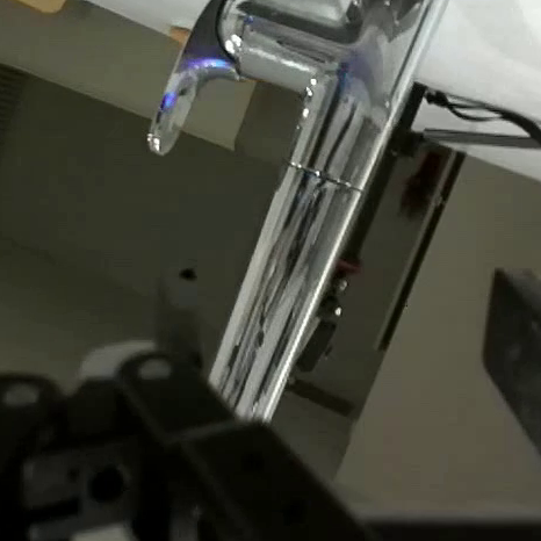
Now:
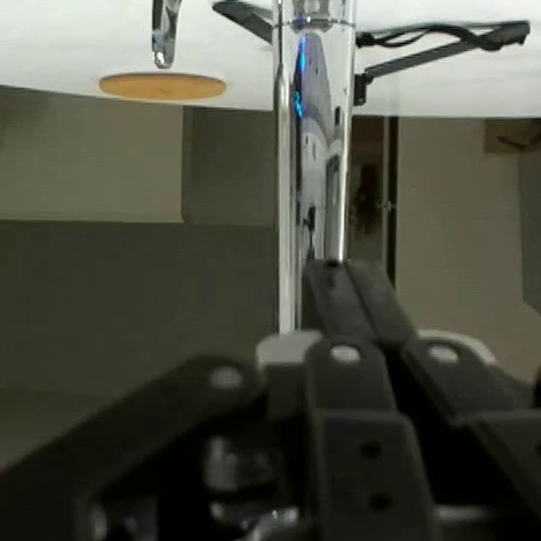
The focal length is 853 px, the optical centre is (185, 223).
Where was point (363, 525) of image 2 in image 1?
on the gripper
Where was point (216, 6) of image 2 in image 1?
hidden
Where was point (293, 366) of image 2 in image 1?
on the gripper
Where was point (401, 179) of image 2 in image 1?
[461, 182]
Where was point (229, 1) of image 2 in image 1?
hidden
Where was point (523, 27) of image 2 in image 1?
out of view
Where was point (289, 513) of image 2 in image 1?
on the gripper
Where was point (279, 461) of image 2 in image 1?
on the gripper
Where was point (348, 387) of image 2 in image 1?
on the gripper
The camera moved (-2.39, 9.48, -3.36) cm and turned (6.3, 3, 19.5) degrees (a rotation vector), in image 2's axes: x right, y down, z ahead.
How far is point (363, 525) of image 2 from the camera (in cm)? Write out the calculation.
In image 1: it moves with the camera, so can't triangulate
Estimated depth ≈ 8.4 cm
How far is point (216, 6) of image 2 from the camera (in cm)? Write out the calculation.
In image 1: hidden, so can't triangulate
Estimated depth ≈ 80.5 cm
